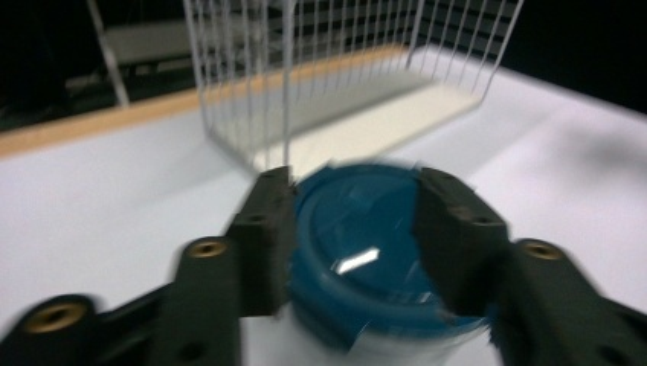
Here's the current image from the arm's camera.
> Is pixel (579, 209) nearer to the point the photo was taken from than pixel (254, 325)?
no
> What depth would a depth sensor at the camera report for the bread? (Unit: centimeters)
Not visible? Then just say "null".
null
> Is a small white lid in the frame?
no
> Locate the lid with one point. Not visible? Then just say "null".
(366, 244)
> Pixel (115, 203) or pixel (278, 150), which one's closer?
pixel (115, 203)
